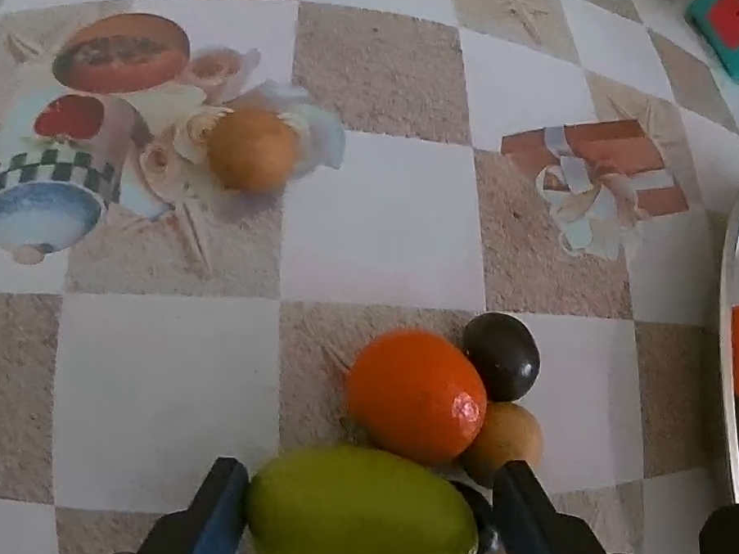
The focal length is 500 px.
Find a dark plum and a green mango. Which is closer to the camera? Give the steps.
Dark plum: at (501, 355), depth ≈ 13.4 cm
Green mango: at (358, 520), depth ≈ 10.1 cm
Compare the depths: 10.1 < 13.4
Closer: green mango
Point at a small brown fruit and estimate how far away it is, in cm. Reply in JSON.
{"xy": [510, 433], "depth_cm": 12.9}
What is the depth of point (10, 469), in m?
0.11
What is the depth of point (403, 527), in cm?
10.1
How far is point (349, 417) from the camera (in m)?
0.14
